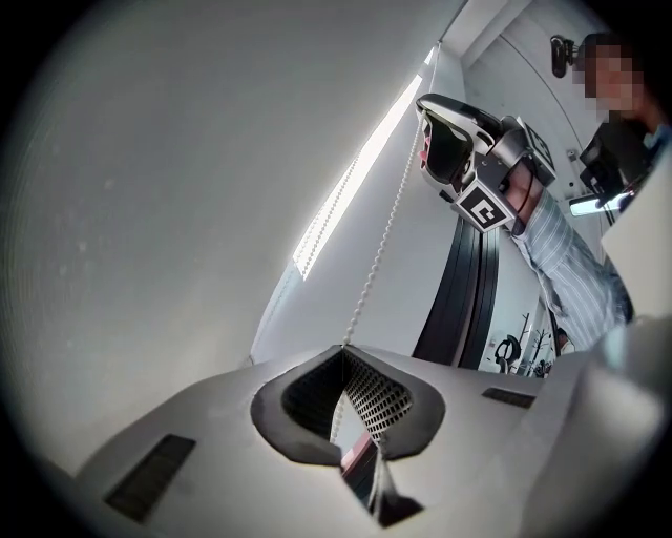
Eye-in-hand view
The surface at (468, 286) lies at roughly 44 centimeters from the camera.
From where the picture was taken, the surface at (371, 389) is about 8 centimeters away.
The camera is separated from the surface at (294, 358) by 8 centimeters.
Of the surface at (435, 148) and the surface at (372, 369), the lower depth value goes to the surface at (372, 369).
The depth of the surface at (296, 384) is 6 centimeters.
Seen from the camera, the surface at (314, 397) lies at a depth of 7 centimeters.
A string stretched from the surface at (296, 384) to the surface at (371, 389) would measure 4 centimeters.
